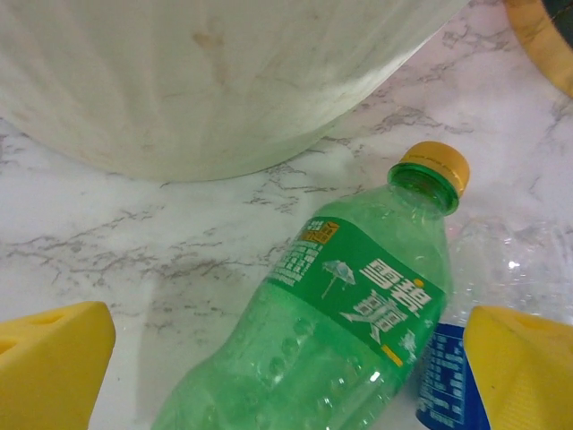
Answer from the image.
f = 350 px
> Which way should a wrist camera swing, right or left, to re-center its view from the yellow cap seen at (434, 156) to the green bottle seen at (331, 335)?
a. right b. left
b. left
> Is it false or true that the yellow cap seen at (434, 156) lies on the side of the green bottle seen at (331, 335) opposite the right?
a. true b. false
b. false
